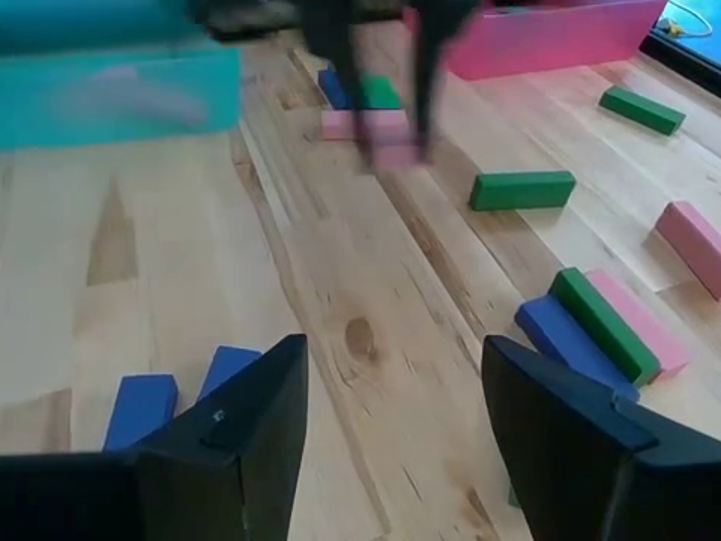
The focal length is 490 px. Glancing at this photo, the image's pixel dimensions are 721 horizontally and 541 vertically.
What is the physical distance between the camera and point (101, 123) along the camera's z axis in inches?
15.40

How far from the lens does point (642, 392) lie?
268 mm

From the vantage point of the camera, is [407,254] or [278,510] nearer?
[278,510]

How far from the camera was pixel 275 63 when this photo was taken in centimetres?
51.4

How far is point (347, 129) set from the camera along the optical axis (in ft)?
1.365

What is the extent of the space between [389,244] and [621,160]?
9.42 inches

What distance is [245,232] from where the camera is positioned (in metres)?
0.338

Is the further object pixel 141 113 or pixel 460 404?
pixel 141 113

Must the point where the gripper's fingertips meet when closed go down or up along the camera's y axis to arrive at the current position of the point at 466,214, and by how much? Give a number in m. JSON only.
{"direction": "up", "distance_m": 0.060}

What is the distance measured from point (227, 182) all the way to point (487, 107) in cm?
26.3

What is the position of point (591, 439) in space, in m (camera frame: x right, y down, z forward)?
(0.032, 0.023, 0.067)

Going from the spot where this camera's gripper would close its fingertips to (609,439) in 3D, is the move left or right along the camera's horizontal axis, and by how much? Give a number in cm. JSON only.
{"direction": "right", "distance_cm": 2.2}

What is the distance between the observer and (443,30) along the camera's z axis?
22.2cm

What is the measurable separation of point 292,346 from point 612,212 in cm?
35.0

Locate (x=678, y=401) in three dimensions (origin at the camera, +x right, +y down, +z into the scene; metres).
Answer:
(0.174, 0.072, 0.265)

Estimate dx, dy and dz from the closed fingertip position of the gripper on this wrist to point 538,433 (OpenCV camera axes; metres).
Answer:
(0.019, 0.009, -0.027)

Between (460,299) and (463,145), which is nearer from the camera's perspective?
(460,299)

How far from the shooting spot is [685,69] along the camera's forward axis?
54.7 centimetres

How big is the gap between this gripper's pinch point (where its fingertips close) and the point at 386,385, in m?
0.160

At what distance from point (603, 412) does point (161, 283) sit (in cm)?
28.1

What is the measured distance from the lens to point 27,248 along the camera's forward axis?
1.039ft

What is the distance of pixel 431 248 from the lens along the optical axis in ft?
1.102

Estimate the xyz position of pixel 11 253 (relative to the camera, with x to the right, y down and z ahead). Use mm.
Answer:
(-226, -11, 314)

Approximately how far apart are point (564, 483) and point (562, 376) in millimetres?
18

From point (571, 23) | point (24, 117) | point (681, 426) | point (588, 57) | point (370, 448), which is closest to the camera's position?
point (681, 426)

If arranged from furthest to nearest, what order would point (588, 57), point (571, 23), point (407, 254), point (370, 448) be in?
point (588, 57) > point (571, 23) > point (407, 254) > point (370, 448)

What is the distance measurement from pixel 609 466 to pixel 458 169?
359 millimetres
